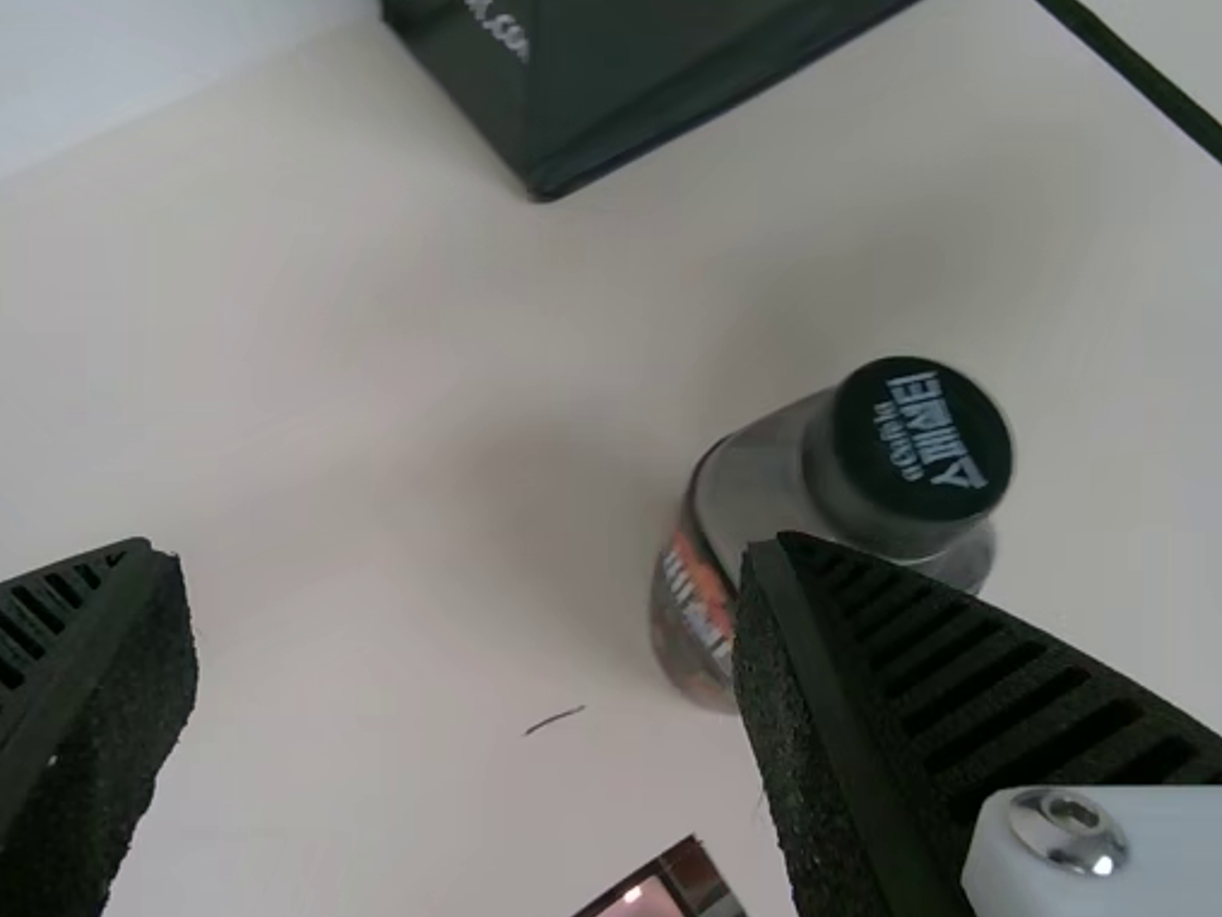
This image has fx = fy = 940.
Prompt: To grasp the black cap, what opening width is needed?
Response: approx. 4.1 cm

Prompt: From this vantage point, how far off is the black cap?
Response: approx. 18.8 cm

